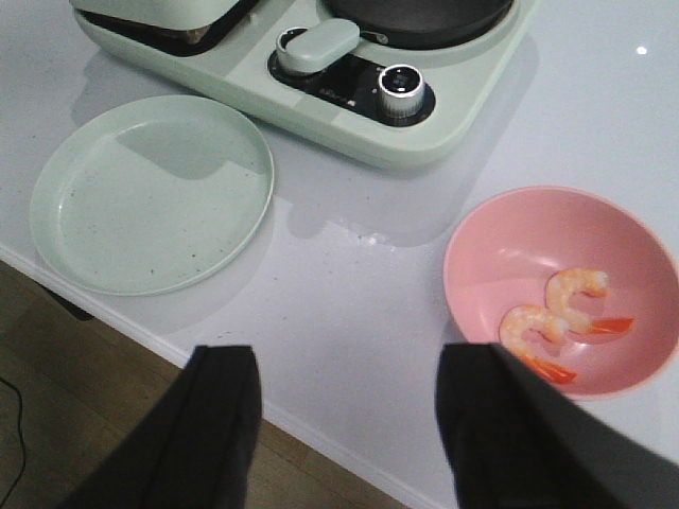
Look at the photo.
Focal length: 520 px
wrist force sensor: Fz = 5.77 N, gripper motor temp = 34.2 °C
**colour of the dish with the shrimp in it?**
Pink

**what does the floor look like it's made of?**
The floor looks like it's made of wood or a wood-look laminate.

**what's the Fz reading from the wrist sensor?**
The wrist force sensor reads Fz = 5.77 N.

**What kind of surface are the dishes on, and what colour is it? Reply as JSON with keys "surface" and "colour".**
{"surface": "tabletop", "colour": "white"}

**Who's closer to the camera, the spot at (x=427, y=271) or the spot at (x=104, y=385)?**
The spot at (x=427, y=271) is nearer the lens.

